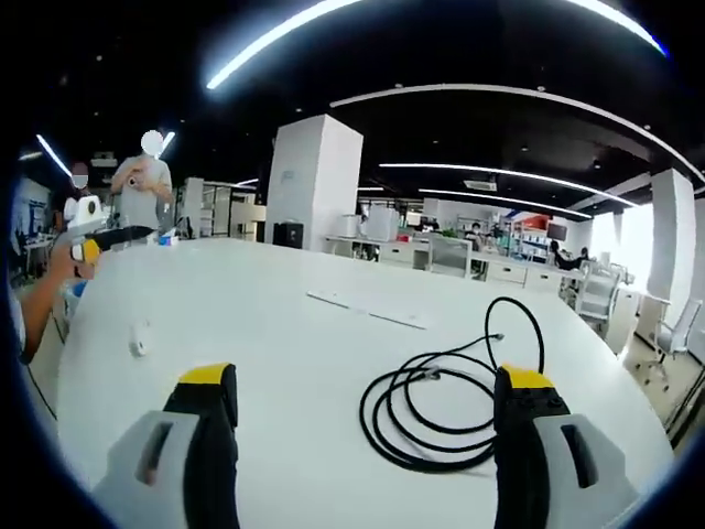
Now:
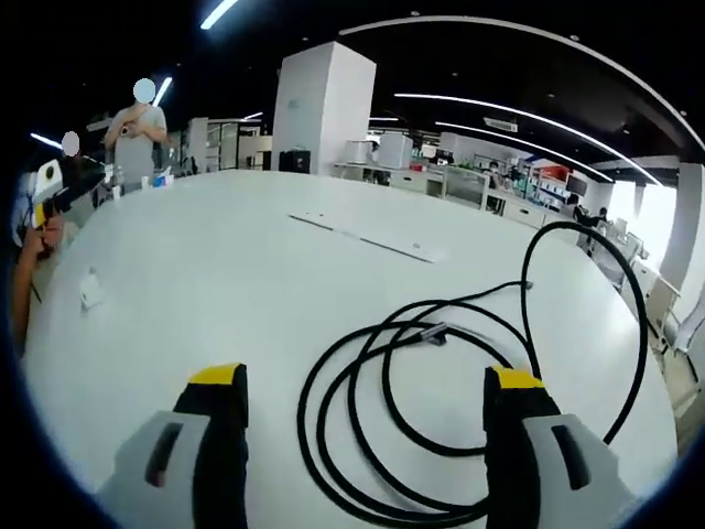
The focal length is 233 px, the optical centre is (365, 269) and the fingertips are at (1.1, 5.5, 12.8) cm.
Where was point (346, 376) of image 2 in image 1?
[383, 400]
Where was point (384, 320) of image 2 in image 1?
[400, 367]
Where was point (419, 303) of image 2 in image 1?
[420, 356]
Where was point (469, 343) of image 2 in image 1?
[458, 377]
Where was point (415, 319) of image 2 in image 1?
[419, 365]
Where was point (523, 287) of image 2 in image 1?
[494, 338]
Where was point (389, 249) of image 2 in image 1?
[392, 321]
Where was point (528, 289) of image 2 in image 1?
[499, 339]
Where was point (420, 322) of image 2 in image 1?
[422, 367]
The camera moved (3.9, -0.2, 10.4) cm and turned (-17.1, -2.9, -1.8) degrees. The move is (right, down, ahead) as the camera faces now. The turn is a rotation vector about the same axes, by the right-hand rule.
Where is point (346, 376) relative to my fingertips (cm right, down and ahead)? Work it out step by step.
In image 1: (383, 400)
Lens distortion: too large to triangulate
Depth by eye ≈ 13.8 cm
Right of the camera ≈ -1.3 cm
Down from the camera ≈ 6.9 cm
Offset = (right, down, depth) − fingertips = (-1.3, 6.9, 13.8) − (1.1, 5.5, 12.8) = (-2.4, 1.4, 1.0) cm
Is that point where the fingertips would close? maybe
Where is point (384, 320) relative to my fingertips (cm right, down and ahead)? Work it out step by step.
In image 1: (400, 367)
Lens distortion: too large to triangulate
Depth by eye ≈ 18.7 cm
Right of the camera = (x − centre x) × depth ÷ focal length = (384 − 365) × 18.7 ÷ 233 = 1.5 cm
Down from the camera = (y − centre y) × depth ÷ focal length = (320 − 269) × 18.7 ÷ 233 = 4.1 cm
Offset = (right, down, depth) − fingertips = (1.5, 4.1, 18.7) − (1.1, 5.5, 12.8) = (0.4, -1.4, 5.9) cm
Is that point where the fingertips would close? no
